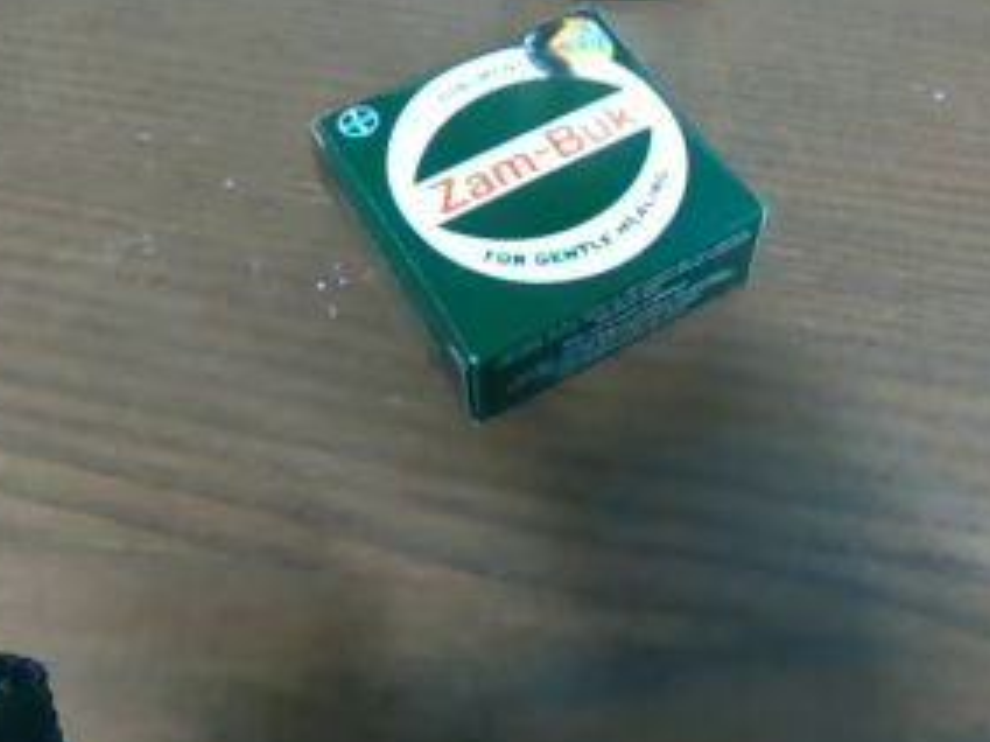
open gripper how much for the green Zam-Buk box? Around 6.3 centimetres
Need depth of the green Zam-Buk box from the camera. Around 20.9 centimetres
